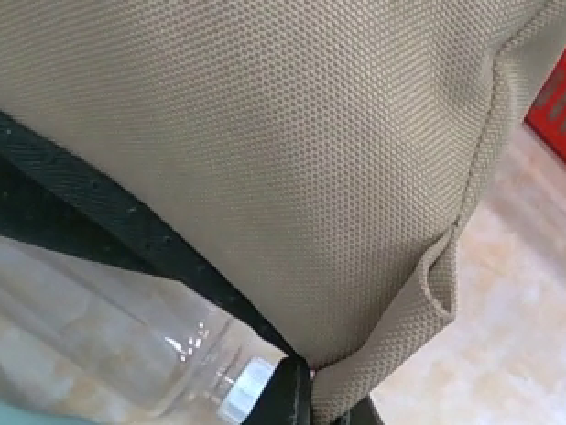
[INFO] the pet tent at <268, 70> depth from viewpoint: 109 mm
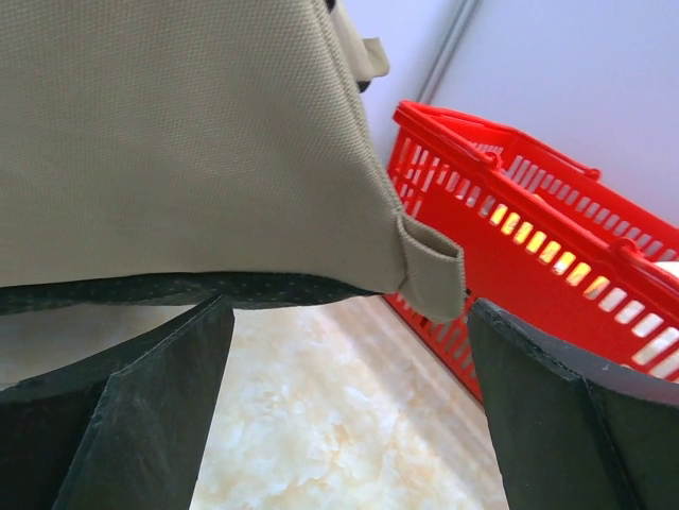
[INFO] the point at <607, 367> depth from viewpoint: 85 mm
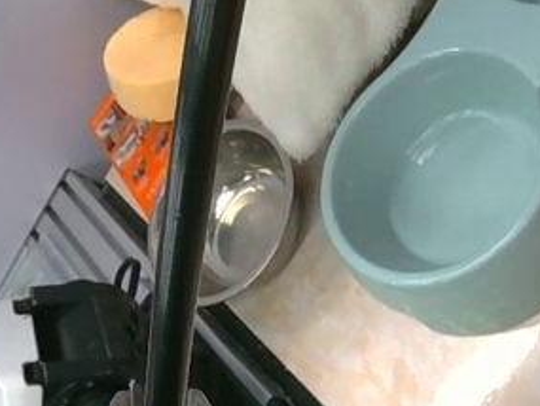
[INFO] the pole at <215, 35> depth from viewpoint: 98 mm
